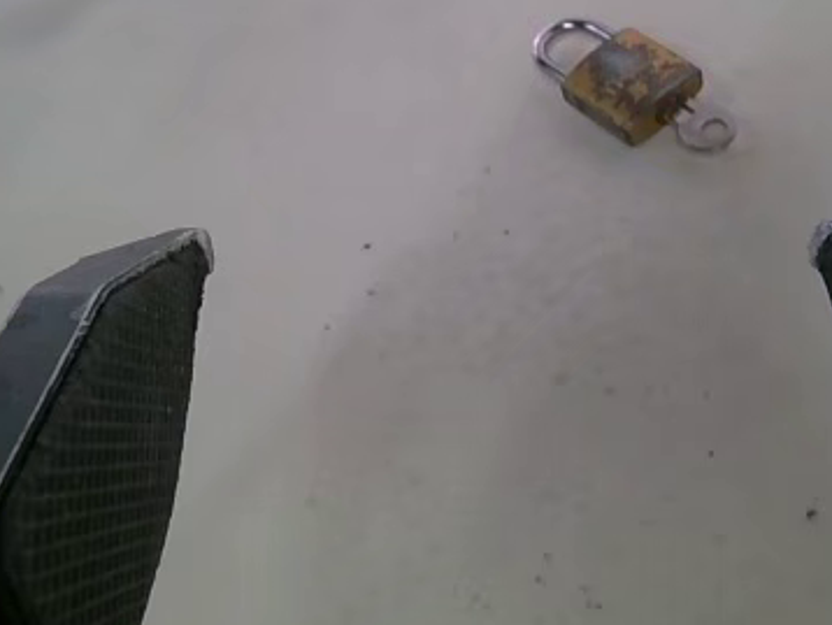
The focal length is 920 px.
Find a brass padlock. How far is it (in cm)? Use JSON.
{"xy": [630, 84], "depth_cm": 20.6}
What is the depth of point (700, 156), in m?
0.200
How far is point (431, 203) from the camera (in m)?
0.217
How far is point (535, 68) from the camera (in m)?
0.231
